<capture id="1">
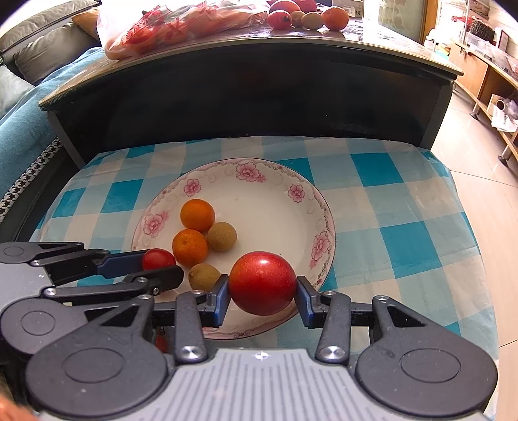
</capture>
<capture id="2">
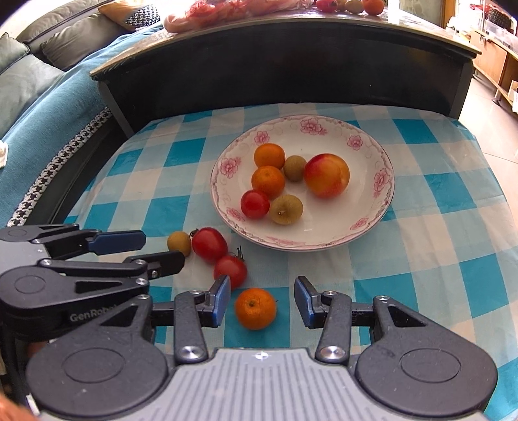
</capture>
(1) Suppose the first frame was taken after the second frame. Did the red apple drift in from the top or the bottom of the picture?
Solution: the top
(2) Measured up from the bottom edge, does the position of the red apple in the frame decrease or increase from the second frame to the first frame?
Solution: decrease
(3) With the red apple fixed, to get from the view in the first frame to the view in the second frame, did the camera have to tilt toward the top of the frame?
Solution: no
